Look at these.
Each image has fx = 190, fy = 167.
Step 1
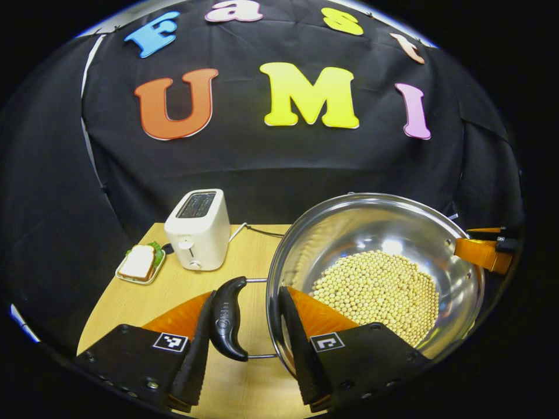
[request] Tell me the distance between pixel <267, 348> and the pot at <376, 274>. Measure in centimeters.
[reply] My estimate is 24.3 centimeters.
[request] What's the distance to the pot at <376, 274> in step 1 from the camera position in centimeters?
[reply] Around 20.5 centimeters.
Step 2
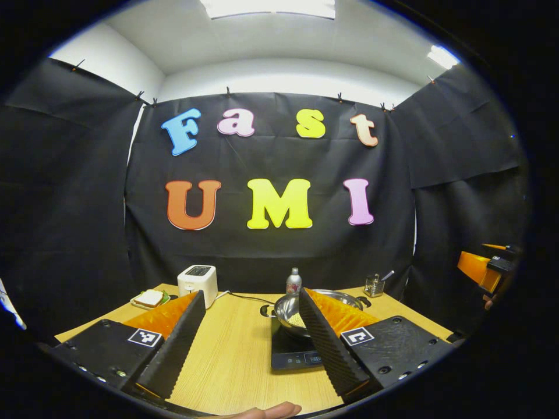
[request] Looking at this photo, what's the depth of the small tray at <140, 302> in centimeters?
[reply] 45.9 centimeters from the camera.
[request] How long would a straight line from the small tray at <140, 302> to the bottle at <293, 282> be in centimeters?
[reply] Somewhere around 60.1 centimeters.
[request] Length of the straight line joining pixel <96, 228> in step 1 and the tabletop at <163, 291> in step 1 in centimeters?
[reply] About 47.1 centimeters apart.
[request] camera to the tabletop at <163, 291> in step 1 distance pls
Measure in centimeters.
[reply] The tabletop at <163, 291> in step 1 sits about 34.3 centimeters away.
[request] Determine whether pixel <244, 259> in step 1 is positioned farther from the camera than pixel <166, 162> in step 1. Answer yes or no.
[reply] no
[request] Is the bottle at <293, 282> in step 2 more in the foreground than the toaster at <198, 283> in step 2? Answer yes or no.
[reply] no
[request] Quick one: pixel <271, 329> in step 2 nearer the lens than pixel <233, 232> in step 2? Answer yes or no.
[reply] yes
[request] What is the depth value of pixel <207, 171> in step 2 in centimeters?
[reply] Looks like 93.7 centimeters.
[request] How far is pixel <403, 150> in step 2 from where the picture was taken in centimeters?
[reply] 103.7 centimeters or so.
